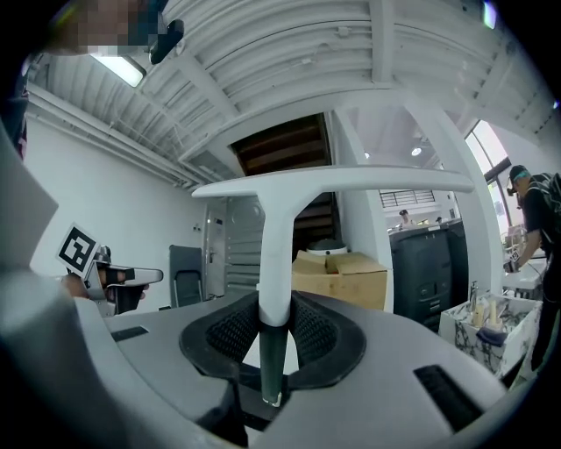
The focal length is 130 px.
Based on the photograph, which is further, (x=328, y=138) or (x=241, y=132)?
(x=328, y=138)

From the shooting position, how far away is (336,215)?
2.34 m

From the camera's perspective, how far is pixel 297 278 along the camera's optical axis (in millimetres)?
691

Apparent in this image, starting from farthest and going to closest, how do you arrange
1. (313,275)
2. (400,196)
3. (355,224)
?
1. (400,196)
2. (355,224)
3. (313,275)

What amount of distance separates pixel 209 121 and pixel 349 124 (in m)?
1.62

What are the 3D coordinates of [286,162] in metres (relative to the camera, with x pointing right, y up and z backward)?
(0.085, 0.887, -1.804)

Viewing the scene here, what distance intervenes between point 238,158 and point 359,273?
1955mm

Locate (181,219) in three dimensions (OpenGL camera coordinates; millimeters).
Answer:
(-1771, 85, -2074)

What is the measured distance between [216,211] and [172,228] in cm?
110.9

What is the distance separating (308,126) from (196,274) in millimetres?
2819

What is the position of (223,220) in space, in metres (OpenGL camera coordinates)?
(-1.345, 0.090, -2.979)

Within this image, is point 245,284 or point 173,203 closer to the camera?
point 245,284

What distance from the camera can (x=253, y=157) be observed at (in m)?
1.84

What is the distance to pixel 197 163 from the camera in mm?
1926

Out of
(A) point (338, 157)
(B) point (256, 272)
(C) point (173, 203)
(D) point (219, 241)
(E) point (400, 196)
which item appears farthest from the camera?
(E) point (400, 196)

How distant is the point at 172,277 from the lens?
1604 mm

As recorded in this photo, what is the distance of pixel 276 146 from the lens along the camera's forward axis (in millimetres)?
1672

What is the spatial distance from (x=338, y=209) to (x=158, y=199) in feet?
10.53

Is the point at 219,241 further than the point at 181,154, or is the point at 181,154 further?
the point at 219,241

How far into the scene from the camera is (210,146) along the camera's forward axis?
1.48m

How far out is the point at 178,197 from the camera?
203.6cm

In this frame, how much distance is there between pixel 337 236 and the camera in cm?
242.1

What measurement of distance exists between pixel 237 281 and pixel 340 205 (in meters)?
2.02
